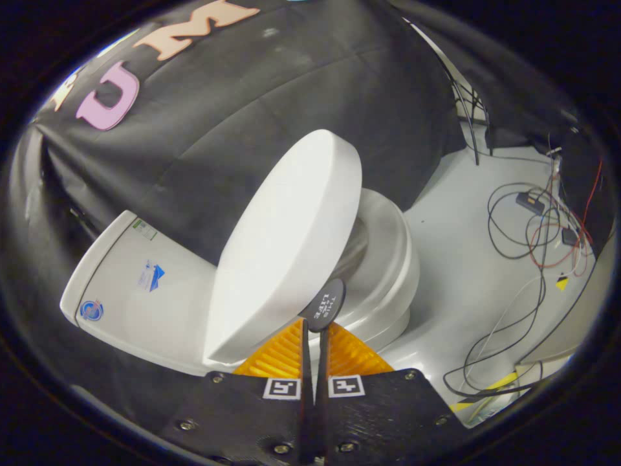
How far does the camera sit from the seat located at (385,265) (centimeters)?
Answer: It's about 23.9cm away.
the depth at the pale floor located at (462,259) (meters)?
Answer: About 0.519m from the camera.
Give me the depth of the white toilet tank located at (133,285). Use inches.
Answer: 10.4in.
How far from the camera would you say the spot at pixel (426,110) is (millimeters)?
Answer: The spot at pixel (426,110) sits about 525mm away.
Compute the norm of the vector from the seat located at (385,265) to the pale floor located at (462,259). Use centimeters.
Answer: Roughly 46.6cm.
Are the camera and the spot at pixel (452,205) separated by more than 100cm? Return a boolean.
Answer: false
